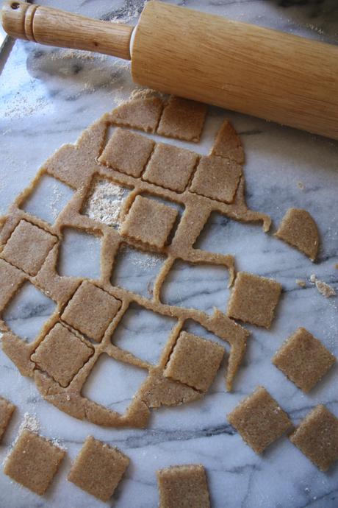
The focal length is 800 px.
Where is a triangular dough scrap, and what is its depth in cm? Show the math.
Location: (300, 232)
Edges: (286, 211), (316, 255)
Size in the image = sqrt((316 - 286)^2 + (255 - 211)^2) = 53 px
Actual size ≈ 4.8 cm
Depth = focal length * actual size / size in the image = 800 * 4.8 / 53 = 72.5 cm
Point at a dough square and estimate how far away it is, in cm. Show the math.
Location: (98, 468)
Edges: (95, 497), (101, 441)
Size in the image = sqrt((101 - 95)^2 + (497 - 441)^2) = 56 px
Actual size ≈ 4.8 cm
Depth = focal length * actual size / size in the image = 800 * 4.8 / 56 = 68.6 cm
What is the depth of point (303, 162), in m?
0.746
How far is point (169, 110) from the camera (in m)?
0.760
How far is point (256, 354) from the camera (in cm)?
70.6
